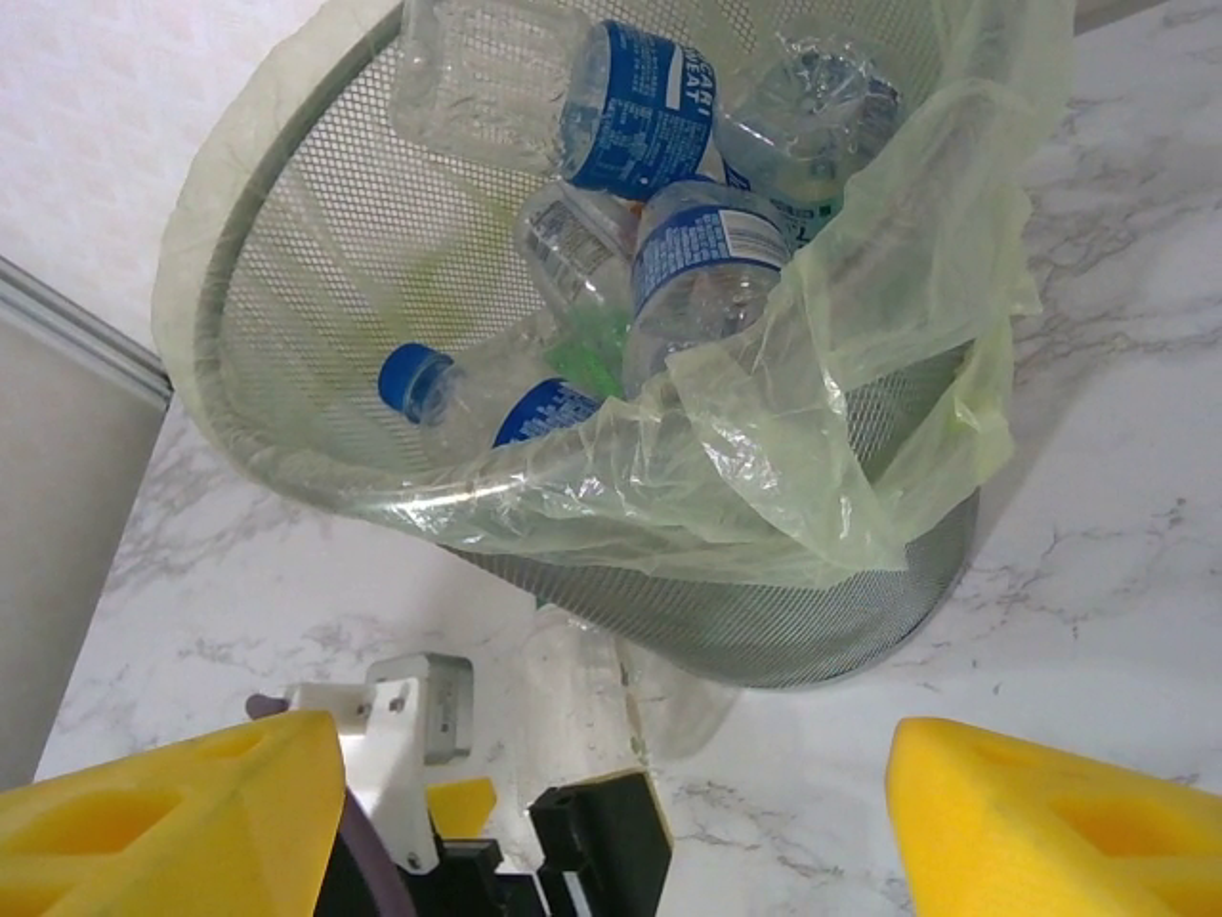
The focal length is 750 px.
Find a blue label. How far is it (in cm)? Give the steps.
Pixel: (655, 125)
Endpoints: (603, 107), (709, 126)
Size in pixels = sqrt((709 - 603)^2 + (126 - 107)^2) = 108 px
Real size ≈ 4.3 cm
Depth = focal length * real size / size in pixels = 750 * 4.3 / 108 = 29.9 cm
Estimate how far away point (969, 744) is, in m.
0.081
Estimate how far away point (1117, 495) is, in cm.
36.1
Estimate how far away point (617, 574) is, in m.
0.225
